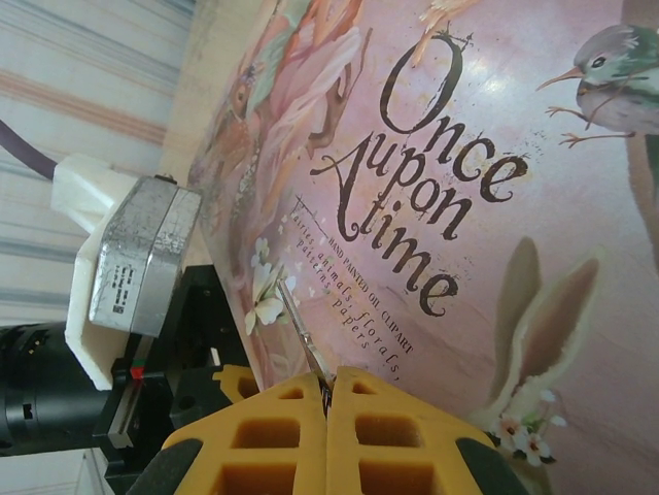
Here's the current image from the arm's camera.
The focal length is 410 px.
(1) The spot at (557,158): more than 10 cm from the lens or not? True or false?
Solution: false
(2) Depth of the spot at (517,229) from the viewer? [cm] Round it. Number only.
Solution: 8
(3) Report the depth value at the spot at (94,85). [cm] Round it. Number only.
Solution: 63
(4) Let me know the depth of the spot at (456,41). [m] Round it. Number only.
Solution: 0.10
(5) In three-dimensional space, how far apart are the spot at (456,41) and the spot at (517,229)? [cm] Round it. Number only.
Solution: 5
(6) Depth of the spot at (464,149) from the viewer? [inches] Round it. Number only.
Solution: 4
